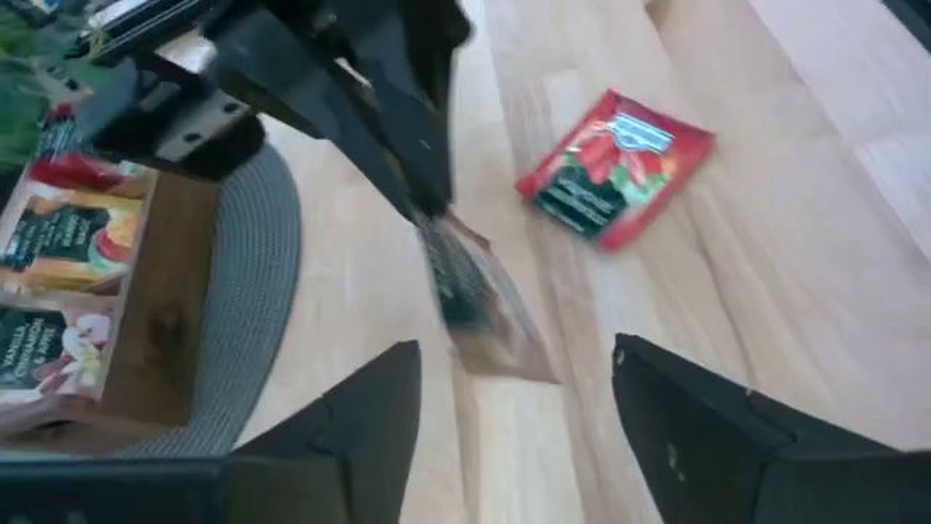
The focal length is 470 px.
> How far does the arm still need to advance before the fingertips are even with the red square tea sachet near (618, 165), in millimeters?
137 mm.
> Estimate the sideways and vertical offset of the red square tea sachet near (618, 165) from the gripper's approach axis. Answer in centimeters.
Right 6.2 cm, up 2.4 cm.
